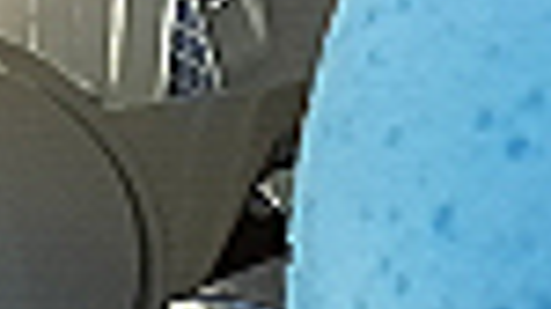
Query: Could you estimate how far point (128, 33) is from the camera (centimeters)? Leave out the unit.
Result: 116.4
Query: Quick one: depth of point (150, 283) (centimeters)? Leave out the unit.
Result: 21.6
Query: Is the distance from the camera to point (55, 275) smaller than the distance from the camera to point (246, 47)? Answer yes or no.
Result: yes
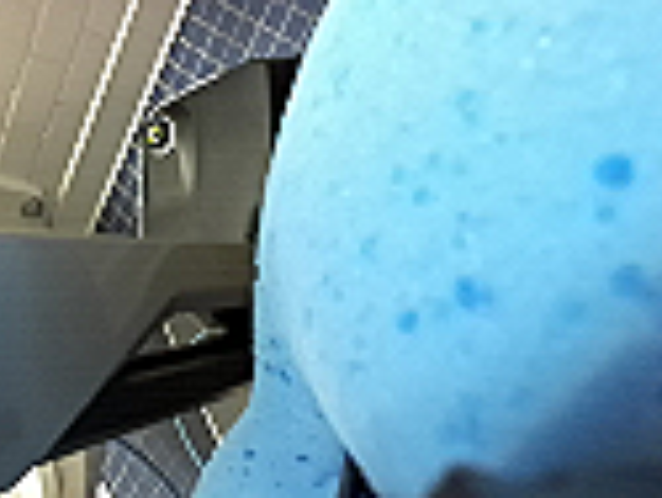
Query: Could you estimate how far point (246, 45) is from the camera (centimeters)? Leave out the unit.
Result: 91.1
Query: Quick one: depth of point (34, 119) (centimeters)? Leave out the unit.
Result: 85.8
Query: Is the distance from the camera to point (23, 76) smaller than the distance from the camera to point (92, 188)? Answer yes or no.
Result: yes
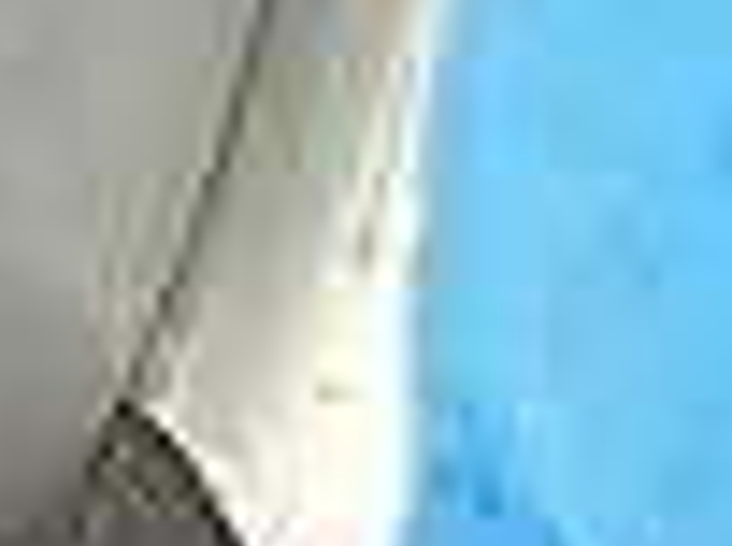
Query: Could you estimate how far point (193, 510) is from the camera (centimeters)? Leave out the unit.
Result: 70.2
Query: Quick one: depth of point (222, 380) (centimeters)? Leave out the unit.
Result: 36.3
